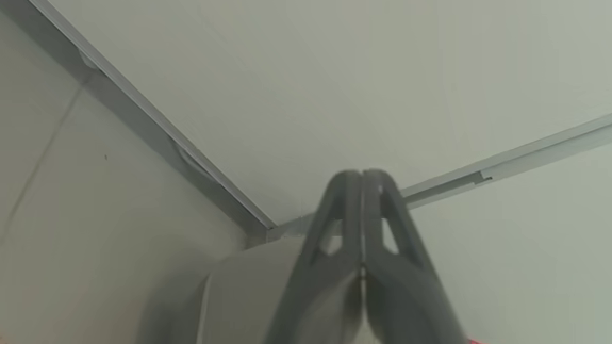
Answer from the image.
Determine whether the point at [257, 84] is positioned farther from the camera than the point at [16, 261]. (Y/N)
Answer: Y
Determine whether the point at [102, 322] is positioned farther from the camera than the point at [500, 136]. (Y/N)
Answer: N
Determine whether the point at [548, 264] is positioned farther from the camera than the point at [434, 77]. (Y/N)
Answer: Y
